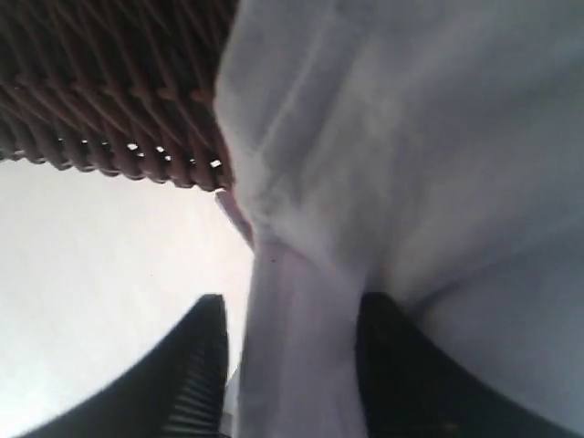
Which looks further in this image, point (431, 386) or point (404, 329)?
point (404, 329)

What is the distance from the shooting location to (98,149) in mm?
150

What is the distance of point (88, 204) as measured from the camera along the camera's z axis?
13.02 inches

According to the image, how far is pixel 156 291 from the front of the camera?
416 mm

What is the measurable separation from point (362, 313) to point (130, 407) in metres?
0.058

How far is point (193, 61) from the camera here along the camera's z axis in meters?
0.109

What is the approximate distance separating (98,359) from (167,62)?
12.22 inches

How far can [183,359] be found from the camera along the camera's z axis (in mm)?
83

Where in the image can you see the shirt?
(411,137)

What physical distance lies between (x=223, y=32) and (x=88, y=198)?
0.880ft

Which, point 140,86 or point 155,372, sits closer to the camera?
point 155,372

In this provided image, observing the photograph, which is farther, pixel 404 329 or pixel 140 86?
pixel 140 86

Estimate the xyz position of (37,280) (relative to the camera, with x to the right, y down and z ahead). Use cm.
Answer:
(-16.5, 5.3, 29.8)

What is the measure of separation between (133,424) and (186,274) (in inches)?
16.02

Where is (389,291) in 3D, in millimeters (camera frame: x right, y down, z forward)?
(24, 22, 108)

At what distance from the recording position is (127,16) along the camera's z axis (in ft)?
0.365

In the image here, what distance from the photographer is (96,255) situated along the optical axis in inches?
13.49

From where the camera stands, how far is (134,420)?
6.4 cm
